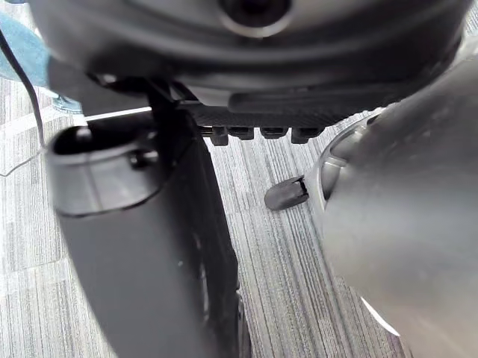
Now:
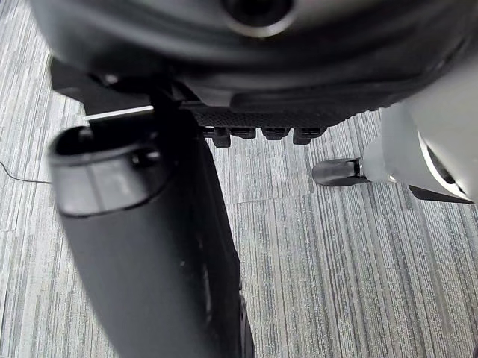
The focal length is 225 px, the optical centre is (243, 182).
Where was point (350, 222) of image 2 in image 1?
[316, 224]
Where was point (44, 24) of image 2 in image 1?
on the gripper
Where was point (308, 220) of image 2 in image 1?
[277, 227]
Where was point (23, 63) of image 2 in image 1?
out of view
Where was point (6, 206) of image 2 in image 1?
out of view
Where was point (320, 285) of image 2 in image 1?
[296, 290]
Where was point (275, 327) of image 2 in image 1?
[259, 340]
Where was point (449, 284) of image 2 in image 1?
hidden
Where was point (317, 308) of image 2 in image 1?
[296, 313]
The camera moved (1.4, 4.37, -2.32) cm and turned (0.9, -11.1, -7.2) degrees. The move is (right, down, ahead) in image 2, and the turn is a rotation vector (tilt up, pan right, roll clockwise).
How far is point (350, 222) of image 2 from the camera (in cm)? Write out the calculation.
Match in image 1: (316, 224)
Lens distortion: small
Without the rotation = (316, 224) rotated by (-0.9, 11.1, 7.2) degrees = (361, 244)
Shift in y = 244 - 222 = 22 px
Pixels from centre = 244 - 182 = 62 px
Depth = (focal length × move down - pixels from centre × move ahead) / shift = (225 × 4.37 - 62 × (-2.32)) / 22 = (983.25 - (-143.84)) / 22 = 1127.09 / 22 = 51.2 cm
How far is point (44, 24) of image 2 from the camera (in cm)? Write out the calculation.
Match in image 1: it moves with the camera, so can't triangulate
Estimated depth ≈ 3.9 cm
